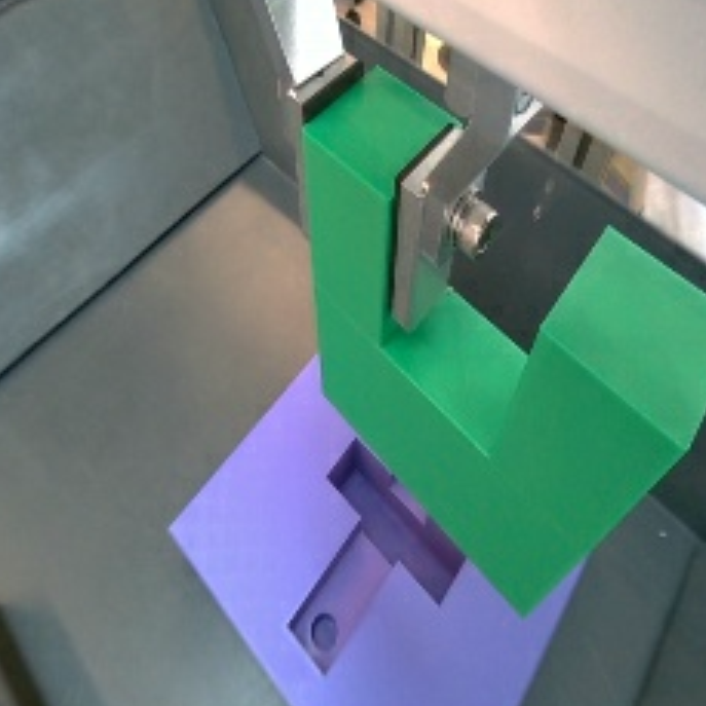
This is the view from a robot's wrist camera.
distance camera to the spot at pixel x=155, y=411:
44 centimetres
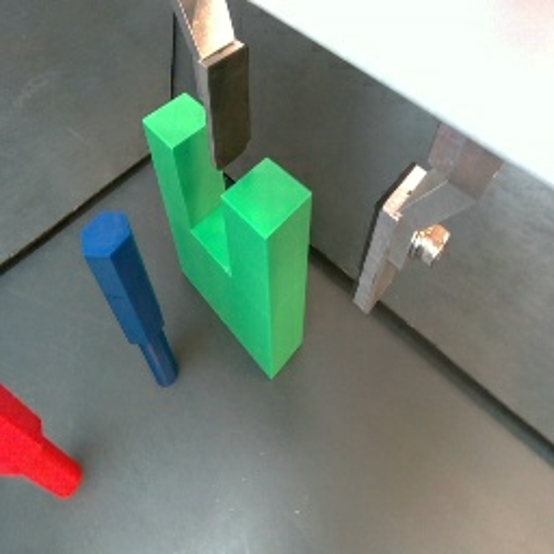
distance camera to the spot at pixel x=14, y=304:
25 centimetres
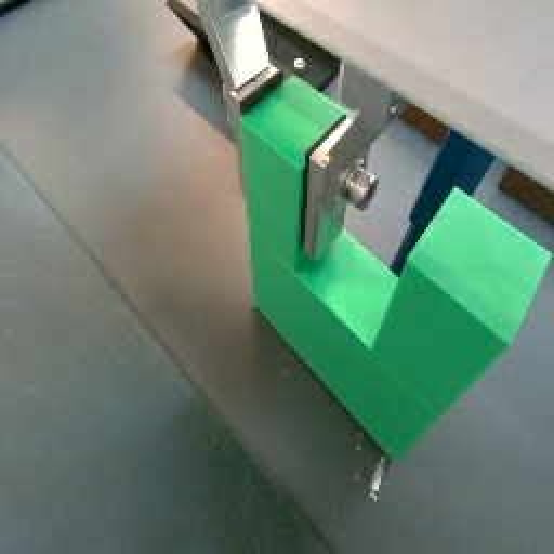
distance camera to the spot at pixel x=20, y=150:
25 centimetres
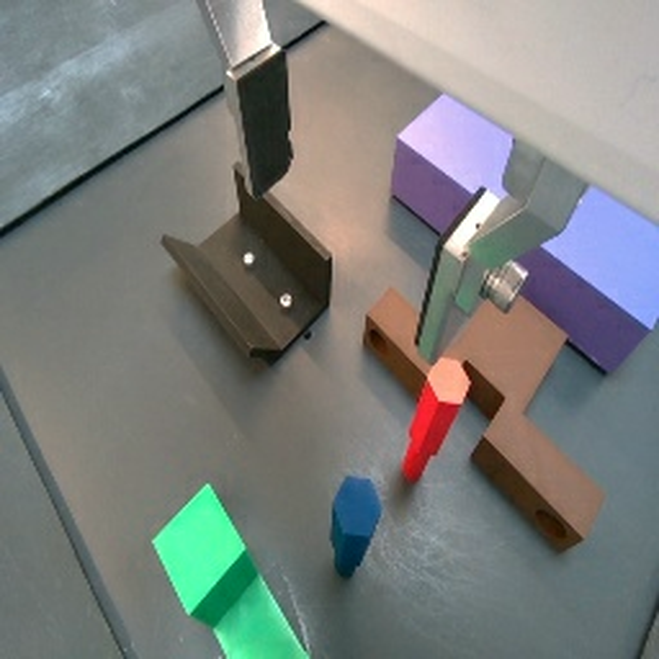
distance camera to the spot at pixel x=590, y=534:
27 centimetres
